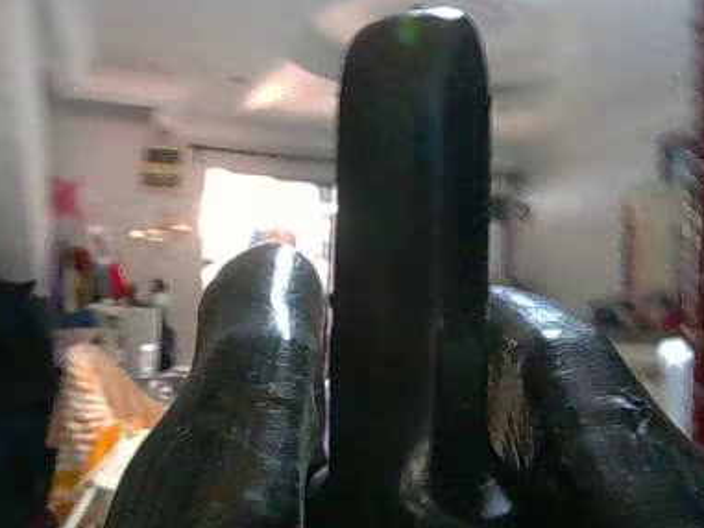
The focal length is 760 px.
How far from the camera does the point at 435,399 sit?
0.234ft

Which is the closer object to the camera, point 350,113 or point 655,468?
point 655,468

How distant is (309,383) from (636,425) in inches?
1.17

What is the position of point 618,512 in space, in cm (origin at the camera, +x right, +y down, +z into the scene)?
(2.0, 1.9, 5.8)

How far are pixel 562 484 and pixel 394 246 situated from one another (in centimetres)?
2.7

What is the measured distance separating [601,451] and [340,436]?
0.082 feet

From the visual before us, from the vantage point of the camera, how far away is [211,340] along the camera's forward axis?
0.252 ft

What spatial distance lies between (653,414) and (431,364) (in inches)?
0.79

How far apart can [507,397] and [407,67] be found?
0.115 feet

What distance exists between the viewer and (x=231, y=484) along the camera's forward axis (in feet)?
0.188

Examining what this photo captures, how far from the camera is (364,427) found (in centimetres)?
7.3

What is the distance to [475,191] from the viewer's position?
0.078 metres

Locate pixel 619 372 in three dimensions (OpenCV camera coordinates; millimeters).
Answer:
(26, 10, 72)

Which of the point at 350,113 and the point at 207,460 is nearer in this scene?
the point at 207,460

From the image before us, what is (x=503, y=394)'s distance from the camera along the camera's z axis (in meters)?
0.074

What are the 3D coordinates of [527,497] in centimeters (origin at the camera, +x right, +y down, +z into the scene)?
(1.6, 2.1, 6.8)

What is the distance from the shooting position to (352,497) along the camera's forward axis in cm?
7.2

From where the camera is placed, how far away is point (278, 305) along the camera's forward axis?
3.21 inches

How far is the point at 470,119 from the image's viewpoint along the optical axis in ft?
0.257
